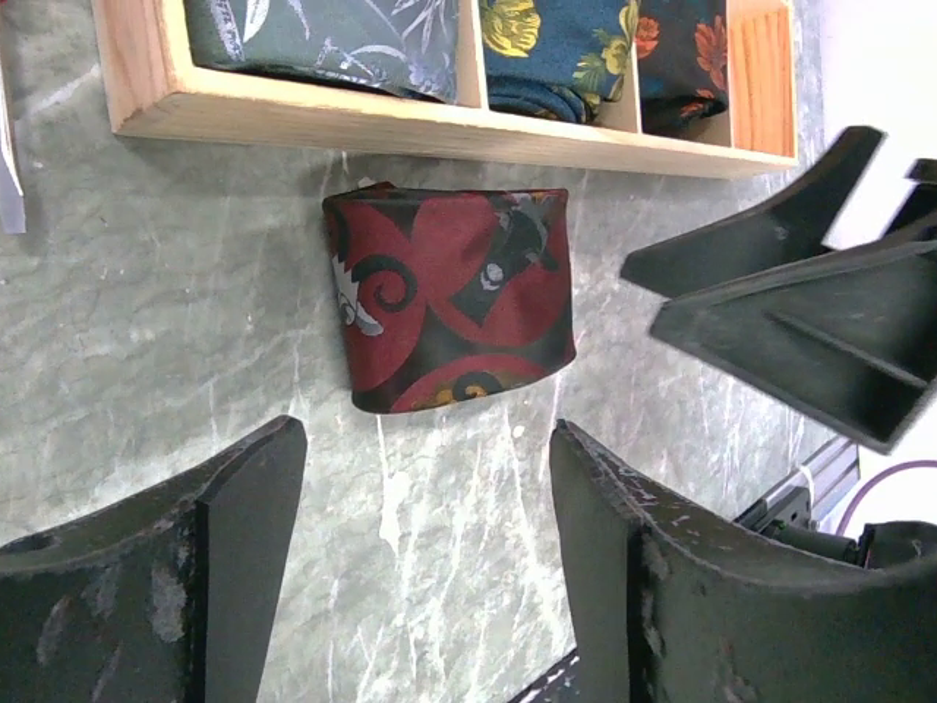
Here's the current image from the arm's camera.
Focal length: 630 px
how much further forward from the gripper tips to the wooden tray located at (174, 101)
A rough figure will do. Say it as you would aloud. Seventy-three millimetres.
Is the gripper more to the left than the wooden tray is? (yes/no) No.
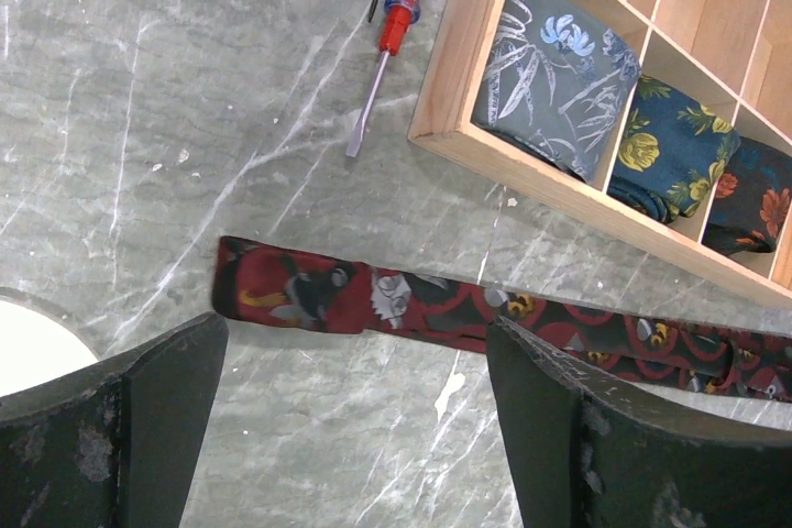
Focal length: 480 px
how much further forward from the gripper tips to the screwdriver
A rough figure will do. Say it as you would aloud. One hundred seventy-six millimetres.
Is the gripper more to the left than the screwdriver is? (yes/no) Yes.
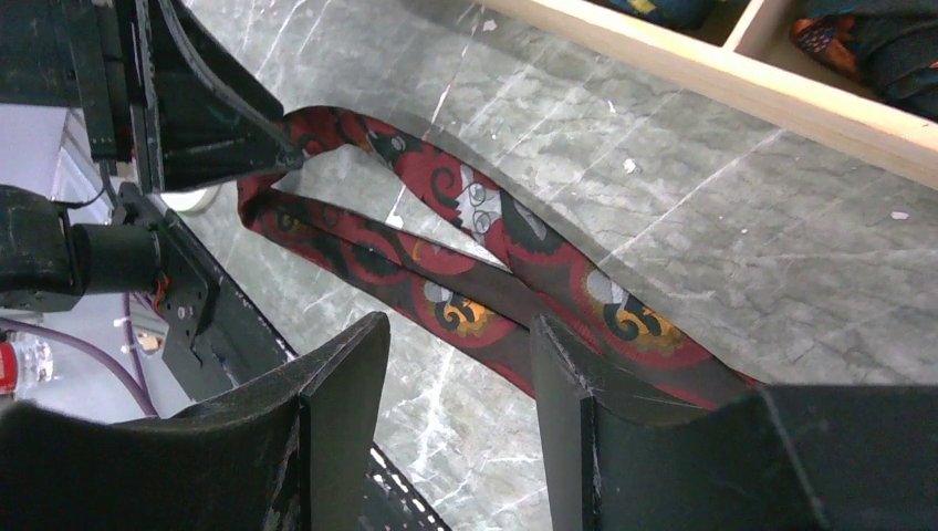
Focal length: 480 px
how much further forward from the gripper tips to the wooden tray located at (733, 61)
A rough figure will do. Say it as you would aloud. Sixty-four millimetres.
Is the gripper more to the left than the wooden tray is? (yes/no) Yes.
